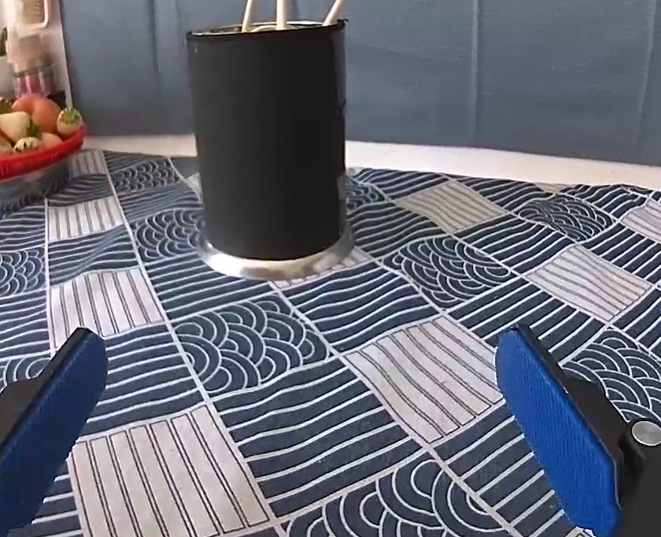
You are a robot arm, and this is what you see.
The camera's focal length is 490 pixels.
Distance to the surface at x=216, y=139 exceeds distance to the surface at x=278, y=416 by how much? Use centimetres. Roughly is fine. 7 centimeters
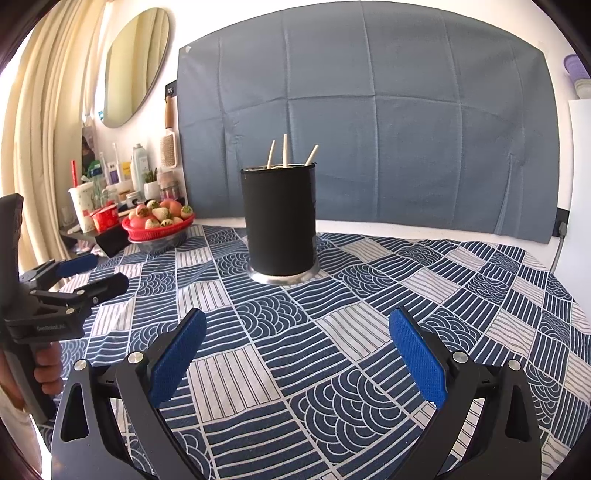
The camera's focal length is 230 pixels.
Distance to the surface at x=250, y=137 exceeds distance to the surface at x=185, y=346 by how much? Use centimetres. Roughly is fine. 45 centimeters
